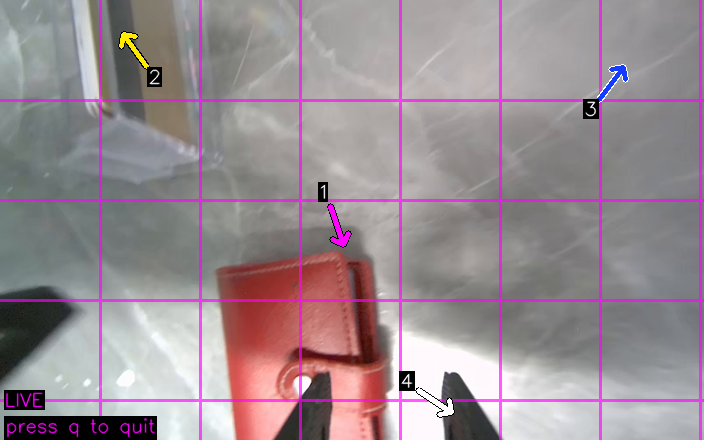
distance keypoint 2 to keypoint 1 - 4.3 in.
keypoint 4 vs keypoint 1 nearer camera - Keypoint 4.
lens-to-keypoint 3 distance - 4.0 in.
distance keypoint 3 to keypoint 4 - 5.2 in.
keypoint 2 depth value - 4.4 in.
